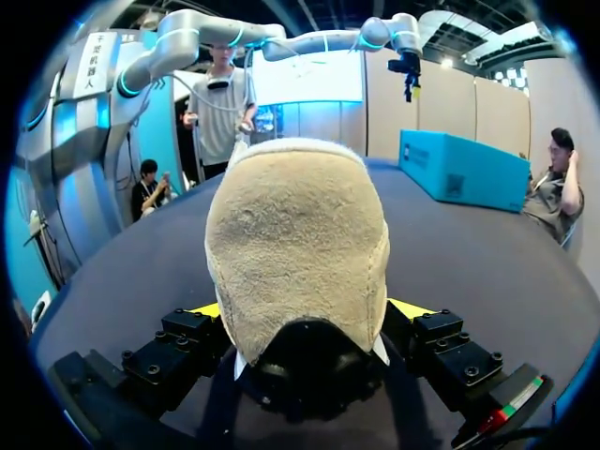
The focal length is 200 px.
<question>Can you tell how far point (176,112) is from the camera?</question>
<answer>1.95 meters.</answer>
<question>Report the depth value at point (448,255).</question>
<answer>0.19 meters.</answer>
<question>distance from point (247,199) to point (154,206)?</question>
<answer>2.28 meters.</answer>
